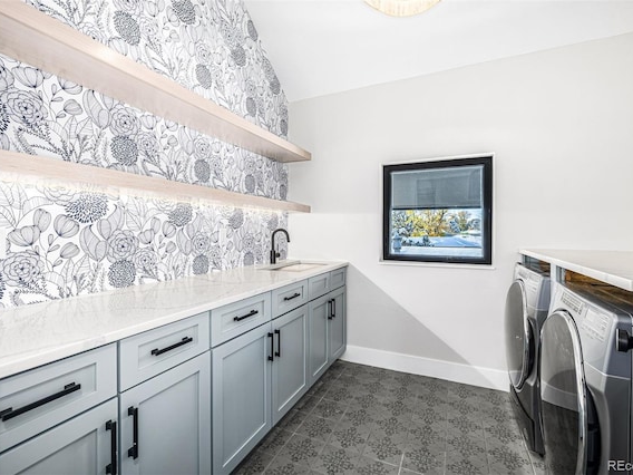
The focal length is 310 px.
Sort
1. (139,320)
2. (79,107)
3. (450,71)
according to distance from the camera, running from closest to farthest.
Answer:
(139,320) < (79,107) < (450,71)

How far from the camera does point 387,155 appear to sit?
2.72 meters

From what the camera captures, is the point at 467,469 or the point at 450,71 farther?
the point at 450,71

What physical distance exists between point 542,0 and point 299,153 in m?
1.99

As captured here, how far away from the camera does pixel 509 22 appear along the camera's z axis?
215 cm

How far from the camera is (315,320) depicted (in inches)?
89.5

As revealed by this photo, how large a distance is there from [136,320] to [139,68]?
44.1 inches

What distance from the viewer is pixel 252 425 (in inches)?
62.2

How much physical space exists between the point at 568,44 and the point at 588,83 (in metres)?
0.32

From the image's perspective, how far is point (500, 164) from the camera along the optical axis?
2.32m

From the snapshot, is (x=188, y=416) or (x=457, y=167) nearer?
(x=188, y=416)

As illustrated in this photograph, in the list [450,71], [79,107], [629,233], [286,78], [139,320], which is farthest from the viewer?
[286,78]

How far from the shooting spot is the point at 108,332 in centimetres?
94

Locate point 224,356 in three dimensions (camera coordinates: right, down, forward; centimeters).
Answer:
(-41, 54, 141)

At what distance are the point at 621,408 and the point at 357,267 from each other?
2.05 m

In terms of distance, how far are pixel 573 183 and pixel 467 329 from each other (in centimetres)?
130

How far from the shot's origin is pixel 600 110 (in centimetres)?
206

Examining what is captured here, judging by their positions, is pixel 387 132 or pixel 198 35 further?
pixel 387 132

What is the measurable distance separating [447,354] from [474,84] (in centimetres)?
217

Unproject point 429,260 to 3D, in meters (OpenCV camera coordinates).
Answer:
(0.95, 0.19, 2.58)

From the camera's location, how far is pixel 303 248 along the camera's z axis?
3.05 m

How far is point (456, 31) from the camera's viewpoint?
2.28 metres

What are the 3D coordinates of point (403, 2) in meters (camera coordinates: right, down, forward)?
(0.48, -1.27, 1.66)
